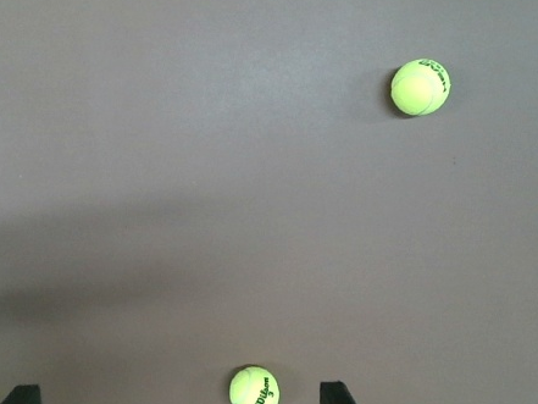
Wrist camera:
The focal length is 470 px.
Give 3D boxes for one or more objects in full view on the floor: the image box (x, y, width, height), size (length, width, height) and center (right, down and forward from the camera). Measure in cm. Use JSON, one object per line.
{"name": "yellow tennis ball", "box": [392, 59, 58, 57], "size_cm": [6.4, 5.7, 5.5], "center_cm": [18.0, -14.0, 60.9]}

